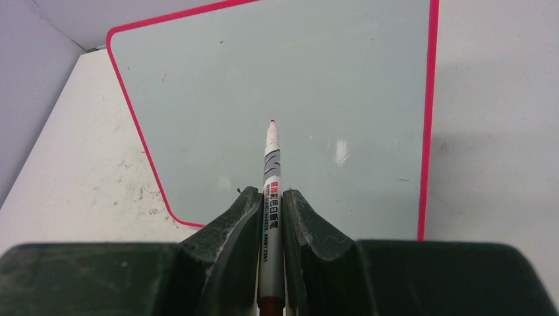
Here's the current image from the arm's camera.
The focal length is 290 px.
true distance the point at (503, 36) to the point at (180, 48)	44 cm
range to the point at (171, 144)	36 cm
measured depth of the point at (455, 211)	33 cm
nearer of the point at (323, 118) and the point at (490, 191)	the point at (323, 118)
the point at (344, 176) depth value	30 cm
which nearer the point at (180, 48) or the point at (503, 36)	the point at (180, 48)
